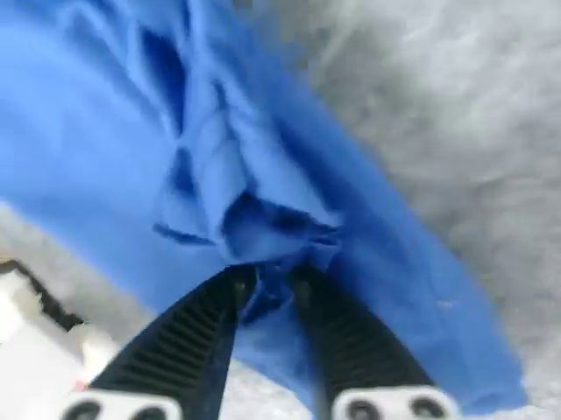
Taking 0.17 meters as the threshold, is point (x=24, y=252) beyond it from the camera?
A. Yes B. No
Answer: A.
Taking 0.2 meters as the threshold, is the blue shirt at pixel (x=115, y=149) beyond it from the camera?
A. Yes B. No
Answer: B.
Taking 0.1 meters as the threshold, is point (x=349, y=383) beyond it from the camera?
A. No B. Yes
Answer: A.
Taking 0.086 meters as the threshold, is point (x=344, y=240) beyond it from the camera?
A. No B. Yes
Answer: B.
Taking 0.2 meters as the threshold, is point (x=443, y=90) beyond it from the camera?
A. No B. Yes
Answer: A.
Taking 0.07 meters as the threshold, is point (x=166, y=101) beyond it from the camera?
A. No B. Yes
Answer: B.
